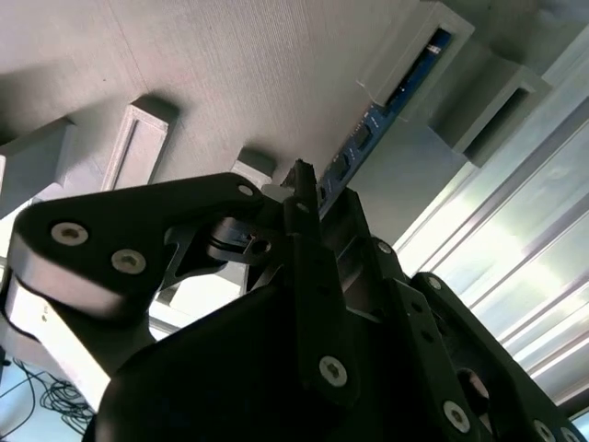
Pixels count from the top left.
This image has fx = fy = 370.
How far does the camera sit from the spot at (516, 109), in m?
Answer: 0.127 m.
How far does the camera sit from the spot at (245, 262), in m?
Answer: 0.113 m.
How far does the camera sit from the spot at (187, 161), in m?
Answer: 0.166 m.
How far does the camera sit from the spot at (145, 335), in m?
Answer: 0.071 m.
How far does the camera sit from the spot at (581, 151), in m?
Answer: 0.165 m.
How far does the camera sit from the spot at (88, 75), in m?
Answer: 0.147 m.
